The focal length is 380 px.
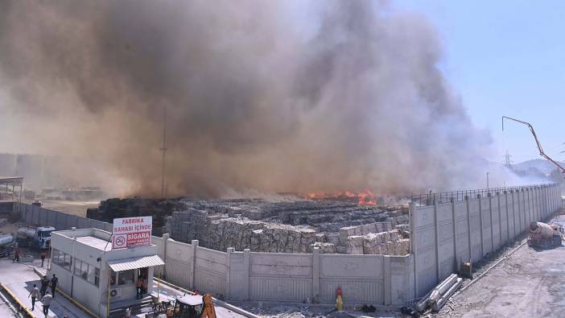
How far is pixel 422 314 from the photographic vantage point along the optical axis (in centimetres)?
1491

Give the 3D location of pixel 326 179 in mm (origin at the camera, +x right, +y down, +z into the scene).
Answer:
(6684, 3066, 58094)

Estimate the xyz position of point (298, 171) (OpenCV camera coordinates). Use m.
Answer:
(2.51, 1.84, 58.06)

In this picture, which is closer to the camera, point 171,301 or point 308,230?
point 171,301

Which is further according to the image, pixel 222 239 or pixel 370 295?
pixel 222 239

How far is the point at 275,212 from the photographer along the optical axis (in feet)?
89.3

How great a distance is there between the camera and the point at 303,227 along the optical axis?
21.6 meters

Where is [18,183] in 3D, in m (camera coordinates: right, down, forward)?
(-34.53, 3.15, 49.78)

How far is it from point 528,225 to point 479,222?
19244mm

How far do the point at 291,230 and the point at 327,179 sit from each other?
1533 inches

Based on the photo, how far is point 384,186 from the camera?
188 ft

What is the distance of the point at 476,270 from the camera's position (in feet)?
73.4

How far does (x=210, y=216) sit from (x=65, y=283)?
31.9 feet

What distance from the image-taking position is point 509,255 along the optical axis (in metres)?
26.6

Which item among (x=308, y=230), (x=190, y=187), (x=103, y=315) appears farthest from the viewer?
(x=190, y=187)

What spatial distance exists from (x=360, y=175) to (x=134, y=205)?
32.4m

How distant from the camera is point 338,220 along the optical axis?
24.9 meters

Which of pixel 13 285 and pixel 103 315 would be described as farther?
pixel 13 285

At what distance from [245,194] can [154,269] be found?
114 ft

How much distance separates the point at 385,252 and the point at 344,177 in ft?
127

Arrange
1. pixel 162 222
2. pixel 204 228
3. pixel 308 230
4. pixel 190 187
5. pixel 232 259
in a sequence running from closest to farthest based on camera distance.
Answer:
1. pixel 232 259
2. pixel 308 230
3. pixel 204 228
4. pixel 162 222
5. pixel 190 187

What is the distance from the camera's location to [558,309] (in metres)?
16.1

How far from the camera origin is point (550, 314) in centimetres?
1551
